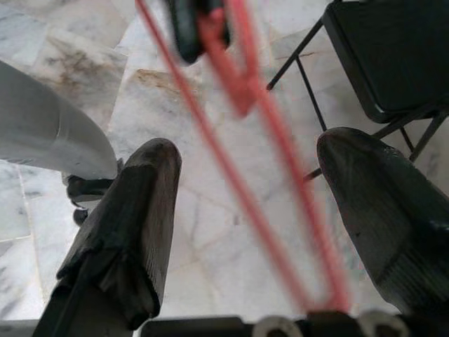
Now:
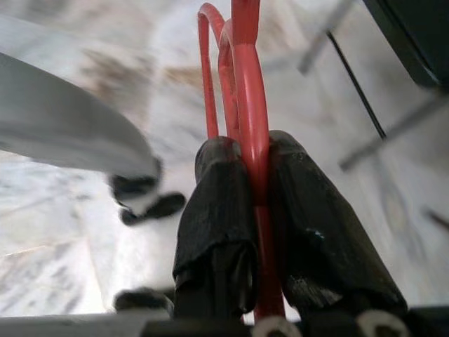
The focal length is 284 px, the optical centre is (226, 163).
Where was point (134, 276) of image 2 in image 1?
hidden
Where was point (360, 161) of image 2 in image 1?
[314, 180]
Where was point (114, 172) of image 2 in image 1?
[70, 172]
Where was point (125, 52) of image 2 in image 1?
[95, 47]
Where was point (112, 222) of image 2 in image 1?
[64, 222]
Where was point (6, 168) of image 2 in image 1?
out of view
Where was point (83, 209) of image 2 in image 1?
[32, 207]
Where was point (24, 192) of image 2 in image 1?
out of view
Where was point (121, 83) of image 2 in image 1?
[88, 78]
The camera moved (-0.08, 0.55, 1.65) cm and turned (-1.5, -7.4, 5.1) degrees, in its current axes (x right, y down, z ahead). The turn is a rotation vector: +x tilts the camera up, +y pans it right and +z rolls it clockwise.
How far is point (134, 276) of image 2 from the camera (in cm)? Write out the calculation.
In image 1: hidden, so can't triangulate
Depth by eye: about 76.7 cm
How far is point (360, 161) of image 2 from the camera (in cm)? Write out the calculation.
In image 1: (314, 180)
Lens distortion: small
With the camera's turn undone = (314, 180) rotated by (1.5, 7.4, -5.1) degrees = (357, 163)
Shift in x = 357 - 360 = -3 px, too small to triangulate
Depth by eye: about 91.5 cm
